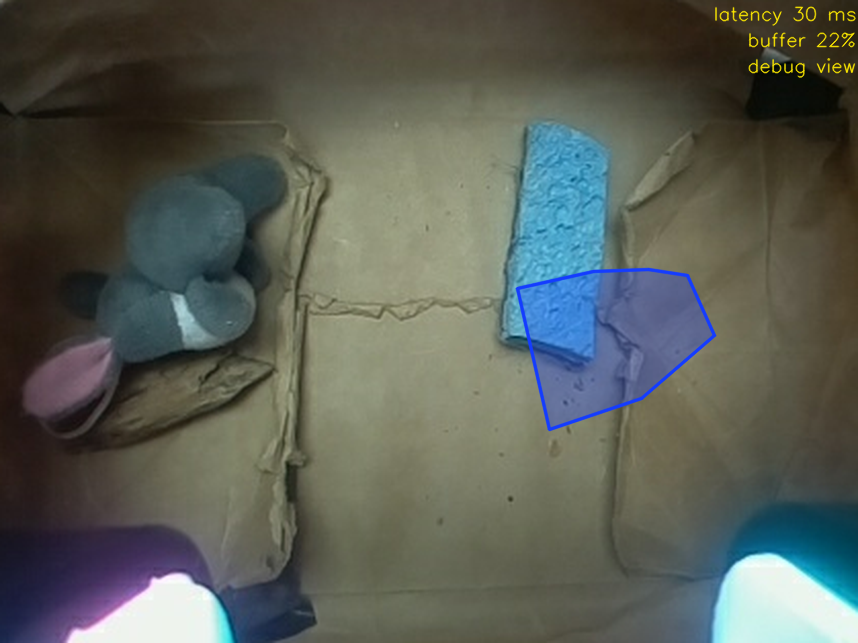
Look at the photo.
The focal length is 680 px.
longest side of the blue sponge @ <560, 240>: 2.5 inches
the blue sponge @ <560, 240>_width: 1.1 inches
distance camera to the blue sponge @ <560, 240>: 7.4 inches
